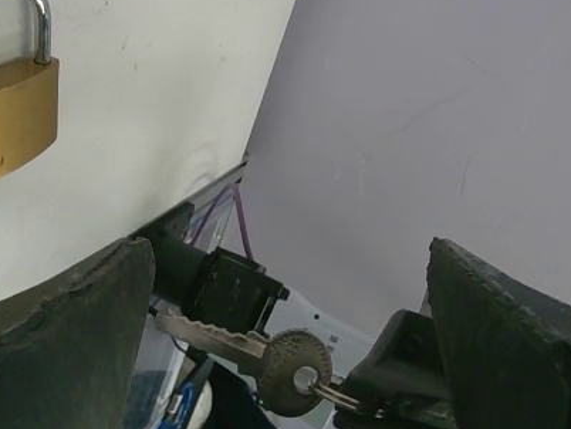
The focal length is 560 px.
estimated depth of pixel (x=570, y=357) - 7.2 cm
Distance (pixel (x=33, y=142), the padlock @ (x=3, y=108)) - 3.5 cm
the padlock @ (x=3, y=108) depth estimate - 26.1 cm
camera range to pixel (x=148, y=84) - 43.0 cm
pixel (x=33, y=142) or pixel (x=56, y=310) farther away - pixel (x=33, y=142)
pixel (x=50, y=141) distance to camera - 30.9 cm
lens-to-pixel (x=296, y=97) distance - 80.2 cm
